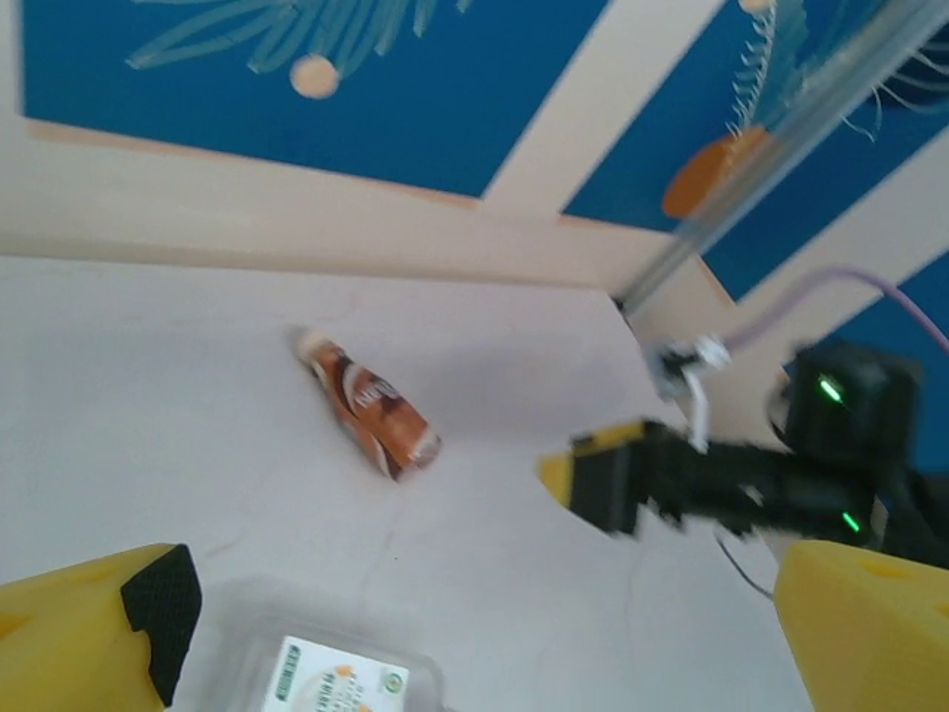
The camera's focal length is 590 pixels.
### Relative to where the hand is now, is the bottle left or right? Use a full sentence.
For alignment with the bottle, the direction of travel is left.

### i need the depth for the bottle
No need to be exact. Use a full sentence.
The scene depth at the bottle is 49 centimeters.

